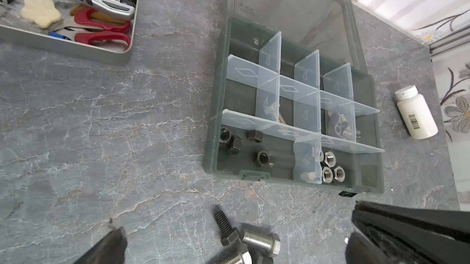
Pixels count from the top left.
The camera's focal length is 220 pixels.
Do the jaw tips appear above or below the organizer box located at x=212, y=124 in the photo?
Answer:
below
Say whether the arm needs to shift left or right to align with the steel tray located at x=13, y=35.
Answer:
left
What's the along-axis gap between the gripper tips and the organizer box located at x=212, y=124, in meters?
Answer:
roughly 0.169 meters
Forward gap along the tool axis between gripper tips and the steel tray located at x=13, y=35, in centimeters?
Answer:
roughly 15.0 centimeters
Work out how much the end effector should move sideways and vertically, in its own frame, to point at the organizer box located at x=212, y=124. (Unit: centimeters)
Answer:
2.5 centimeters left and 4.1 centimeters down
